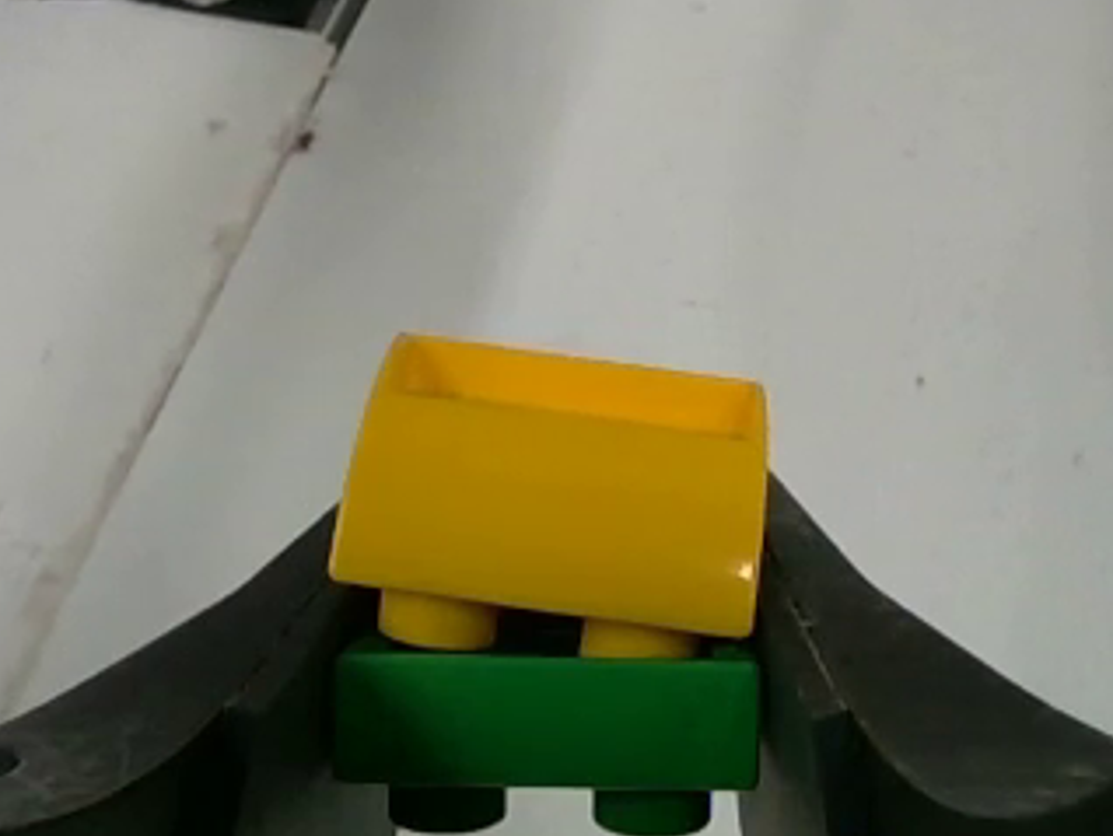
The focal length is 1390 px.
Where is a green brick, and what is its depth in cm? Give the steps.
Pixel: (425, 718)
Endpoints: (544, 785), (547, 659)
Size in the image = √((547 − 544)² + (785 − 659)²) = 126 px
Physical size ≈ 1.0 cm
Distance = focal length × physical size ÷ size in the image = 1390 × 1.0 ÷ 126 = 11.0 cm
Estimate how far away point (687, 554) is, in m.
0.109
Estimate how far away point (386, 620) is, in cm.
11.1
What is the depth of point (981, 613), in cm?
36.8
